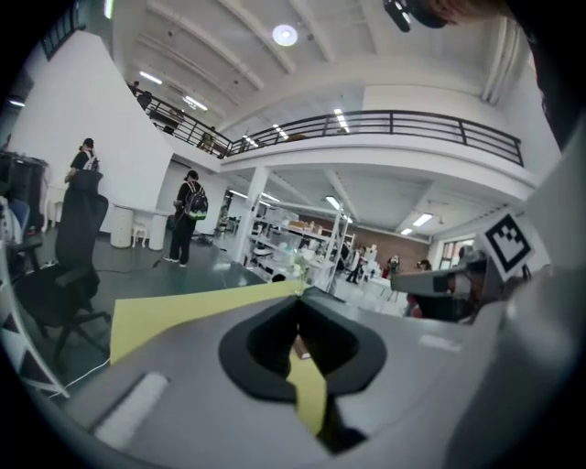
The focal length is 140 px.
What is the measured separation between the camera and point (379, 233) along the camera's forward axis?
6.018 m

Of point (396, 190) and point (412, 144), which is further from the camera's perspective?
point (396, 190)

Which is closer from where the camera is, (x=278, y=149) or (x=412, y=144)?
(x=412, y=144)

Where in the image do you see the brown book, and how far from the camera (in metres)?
(298, 349), 0.382 metres

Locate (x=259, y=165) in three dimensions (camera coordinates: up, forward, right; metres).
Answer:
(1.463, 3.006, -0.831)

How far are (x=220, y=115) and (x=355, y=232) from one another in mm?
9089

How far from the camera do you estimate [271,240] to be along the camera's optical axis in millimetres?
2565

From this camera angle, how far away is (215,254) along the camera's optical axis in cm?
307.6

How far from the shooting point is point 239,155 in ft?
11.358

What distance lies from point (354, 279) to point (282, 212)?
4415mm

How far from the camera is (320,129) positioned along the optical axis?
2453mm

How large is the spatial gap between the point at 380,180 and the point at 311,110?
14.276ft

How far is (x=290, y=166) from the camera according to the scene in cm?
261.0

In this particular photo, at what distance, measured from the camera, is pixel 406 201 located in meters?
3.015

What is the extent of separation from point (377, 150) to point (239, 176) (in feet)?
15.336

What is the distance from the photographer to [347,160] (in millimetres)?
1906

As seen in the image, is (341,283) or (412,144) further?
(341,283)

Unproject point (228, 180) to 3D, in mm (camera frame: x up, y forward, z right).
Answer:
(2044, 5490, -2907)
